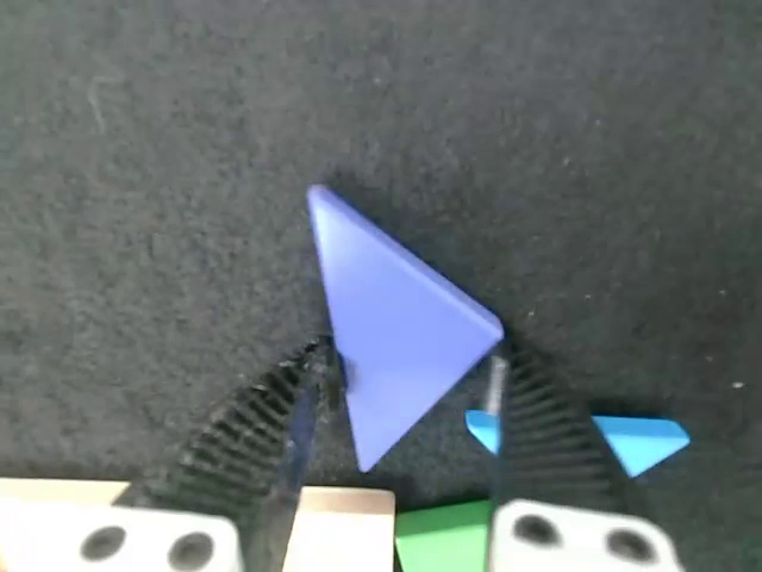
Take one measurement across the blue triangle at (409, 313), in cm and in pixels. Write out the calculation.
Actual span ≈ 3.1 cm
Opposite edges: (332, 329), (475, 301)
Span in the image = √((475 − 332)² + (329 − 301)²) = 146 px
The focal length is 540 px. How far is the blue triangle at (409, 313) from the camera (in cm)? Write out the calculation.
Distance from the camera = focal length × actual span ÷ span in the image = 540 × 3.1 ÷ 146 = 11.5 cm
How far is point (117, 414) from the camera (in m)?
0.13
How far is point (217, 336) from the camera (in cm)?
12.3
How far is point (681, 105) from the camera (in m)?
0.10
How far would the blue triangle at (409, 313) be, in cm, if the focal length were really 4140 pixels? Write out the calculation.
Distance from the camera = focal length × actual span ÷ span in the image = 4140 × 3.1 ÷ 146 = 87.9 cm
